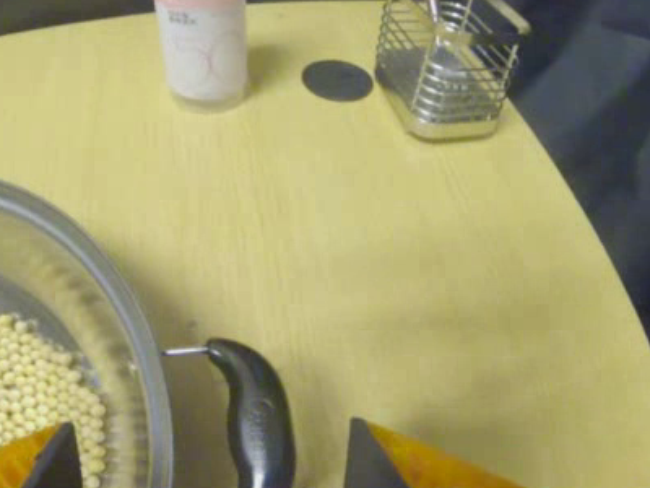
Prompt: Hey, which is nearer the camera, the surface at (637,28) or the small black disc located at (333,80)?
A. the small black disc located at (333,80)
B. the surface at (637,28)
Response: A.

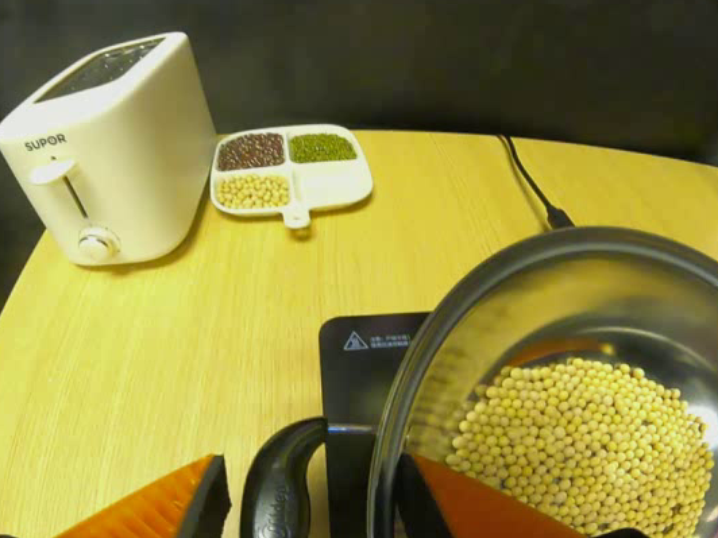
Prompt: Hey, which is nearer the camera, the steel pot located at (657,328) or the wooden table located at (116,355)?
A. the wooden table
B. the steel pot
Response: B.

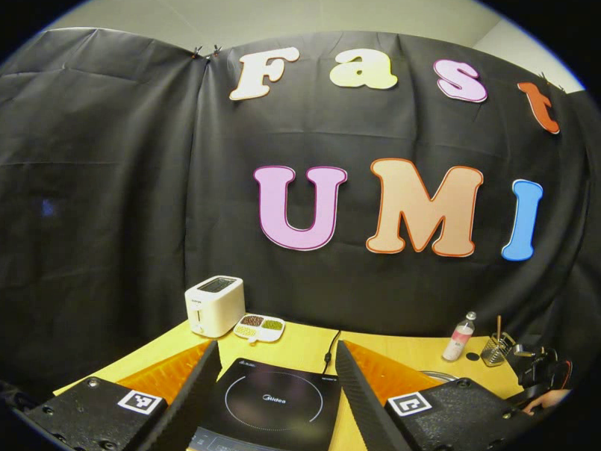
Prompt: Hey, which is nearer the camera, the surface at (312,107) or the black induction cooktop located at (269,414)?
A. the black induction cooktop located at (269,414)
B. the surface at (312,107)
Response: A.

